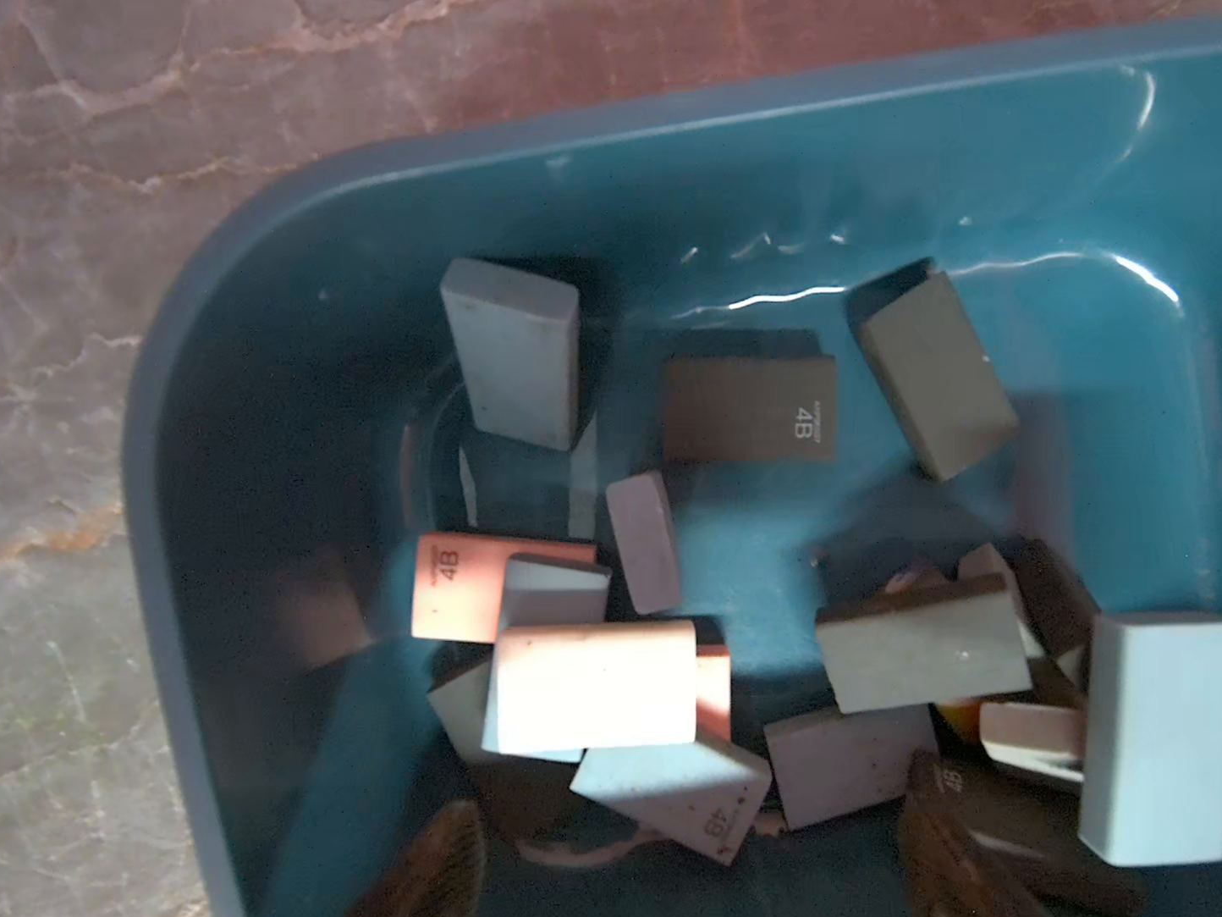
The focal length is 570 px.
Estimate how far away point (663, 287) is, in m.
0.141
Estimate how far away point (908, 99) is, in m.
0.088
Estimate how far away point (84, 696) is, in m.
0.156
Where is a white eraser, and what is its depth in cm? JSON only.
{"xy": [1166, 661], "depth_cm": 10.7}
